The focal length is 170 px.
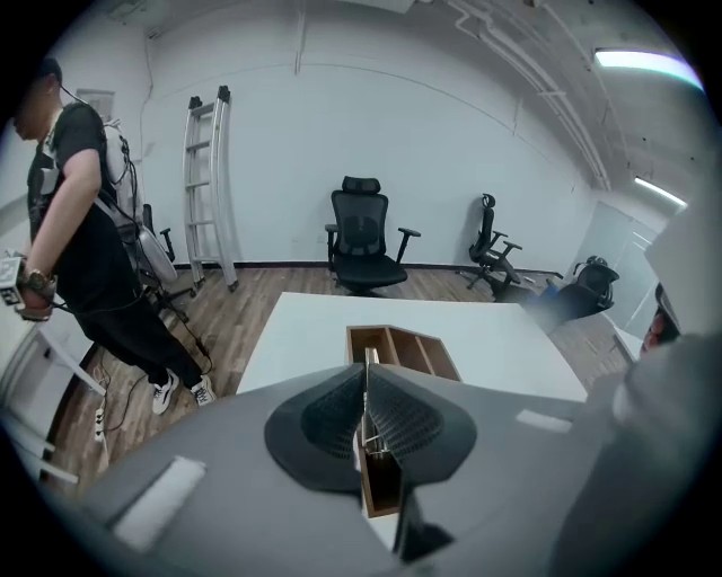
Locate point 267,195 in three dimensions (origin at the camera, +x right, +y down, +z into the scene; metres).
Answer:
(-3.435, -3.163, 4.753)

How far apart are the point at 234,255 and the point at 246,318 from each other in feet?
10.733

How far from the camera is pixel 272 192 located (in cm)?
473.3

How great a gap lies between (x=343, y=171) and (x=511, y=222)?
7364mm

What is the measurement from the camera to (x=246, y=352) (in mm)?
3036

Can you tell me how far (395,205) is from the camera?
5.439 m

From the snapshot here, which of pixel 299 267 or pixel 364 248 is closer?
pixel 364 248

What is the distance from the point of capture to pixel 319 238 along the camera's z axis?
562.6 cm

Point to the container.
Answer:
(420, 349)

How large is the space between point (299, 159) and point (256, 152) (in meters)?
1.549

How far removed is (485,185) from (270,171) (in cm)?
784.3

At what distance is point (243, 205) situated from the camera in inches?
186.67

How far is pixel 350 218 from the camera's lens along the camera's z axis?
3899 millimetres

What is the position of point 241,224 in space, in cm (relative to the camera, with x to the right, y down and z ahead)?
(-457.6, -232.4, 499.3)

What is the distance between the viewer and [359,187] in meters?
3.821

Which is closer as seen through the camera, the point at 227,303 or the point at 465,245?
the point at 227,303

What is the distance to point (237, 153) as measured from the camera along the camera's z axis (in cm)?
390.9
